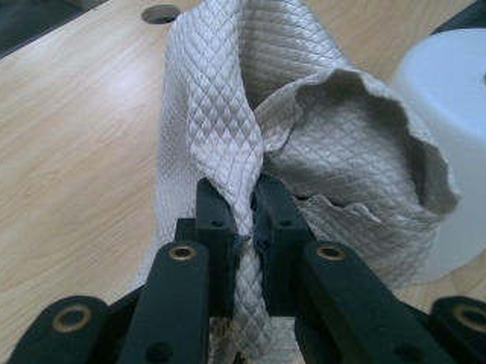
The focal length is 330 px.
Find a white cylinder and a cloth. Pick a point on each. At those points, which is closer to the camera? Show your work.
White cylinder: at (482, 143), depth ≈ 12.0 cm
Cloth: at (239, 114), depth ≈ 9.7 cm
Comparison: 9.7 < 12.0
Closer: cloth
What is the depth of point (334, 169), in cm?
11.2
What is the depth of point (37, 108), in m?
0.317
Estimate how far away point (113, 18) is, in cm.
40.9
